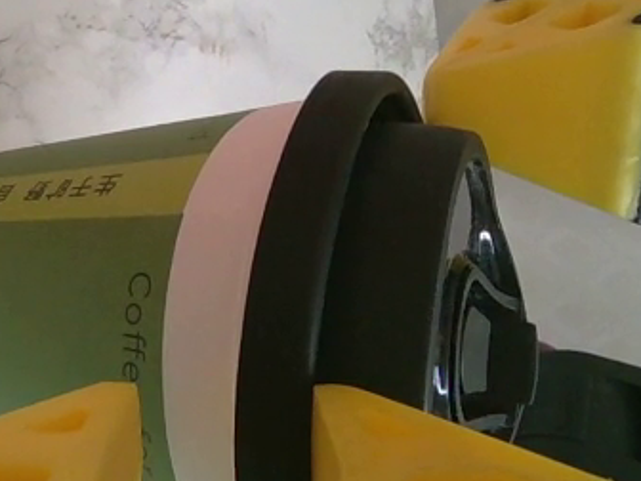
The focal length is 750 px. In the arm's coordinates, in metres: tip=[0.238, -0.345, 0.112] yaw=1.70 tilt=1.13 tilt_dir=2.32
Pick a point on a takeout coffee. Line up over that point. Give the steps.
Takeout coffee: at (48, 279)
Where the gripper would land: (224, 422)
Gap right in the picture ≈ 0.005 m (as if seen from straight overhead; perspective puts the point's pixel left of the landing spot)
Gap up in the picture ≈ 0.016 m
Picture right, in the arm's axes = (cos(yaw), sin(yaw)) = (cos(1.70), sin(1.70)) = (-0.129, 0.992)
Picture up, in the arm's axes = (-sin(yaw), cos(yaw)) = (-0.992, -0.129)
Move = gap right × picture right + gap up × picture up = 0.005 × (-0.129, 0.992) + 0.016 × (-0.992, -0.129) = (-0.017, 0.003) m
New position = tip + move = (0.238, -0.345) + (-0.017, 0.003) = (0.221, -0.342) m
Distance to move = √((-0.017)² + 0.003²) = 0.017 m
Already lined up (within 0.02 m)? 0.017 < 0.02, so yes
